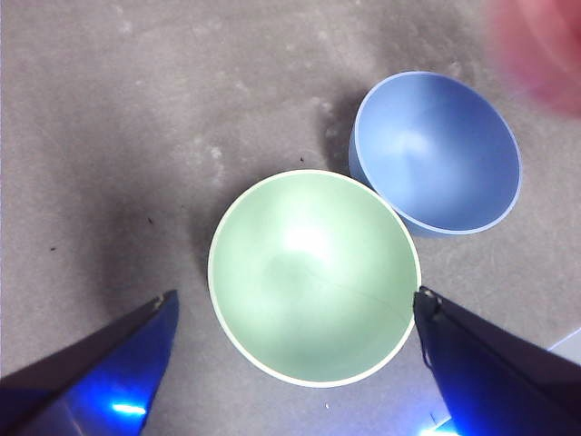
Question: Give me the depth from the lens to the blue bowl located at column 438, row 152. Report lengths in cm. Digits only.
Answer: 40.5

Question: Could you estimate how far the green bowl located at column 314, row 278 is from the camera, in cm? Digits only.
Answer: 35.4

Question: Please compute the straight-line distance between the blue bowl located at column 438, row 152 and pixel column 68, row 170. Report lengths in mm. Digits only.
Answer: 336

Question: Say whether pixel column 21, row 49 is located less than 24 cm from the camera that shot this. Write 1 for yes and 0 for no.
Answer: 0

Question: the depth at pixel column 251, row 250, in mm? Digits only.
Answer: 336

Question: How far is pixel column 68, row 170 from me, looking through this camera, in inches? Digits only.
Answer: 13.7

